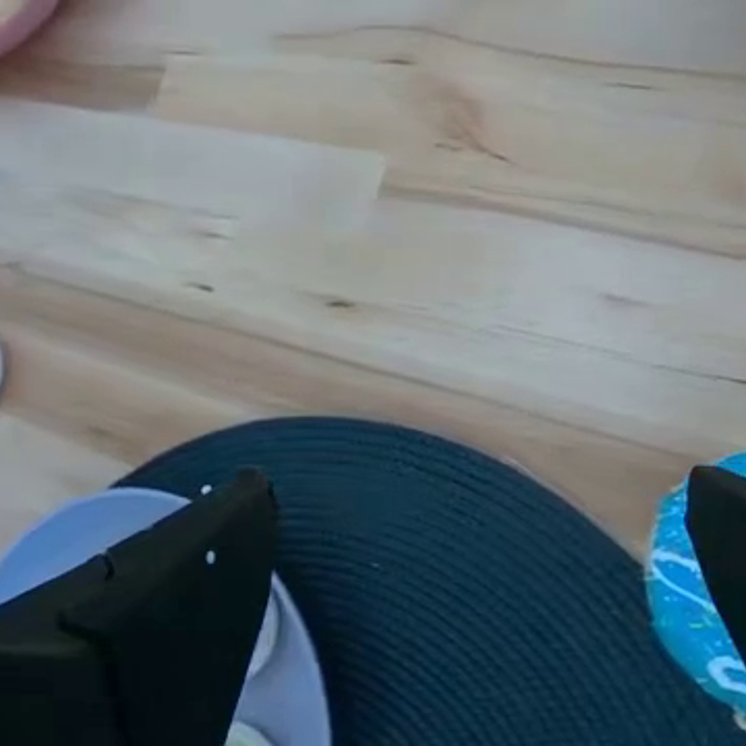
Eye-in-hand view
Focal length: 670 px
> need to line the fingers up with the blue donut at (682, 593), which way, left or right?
I'm going with right.
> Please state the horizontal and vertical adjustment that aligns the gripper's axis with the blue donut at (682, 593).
Move 0.071 metres right and 0.080 metres down.
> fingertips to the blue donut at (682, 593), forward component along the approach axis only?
That'd be 0.074 metres.
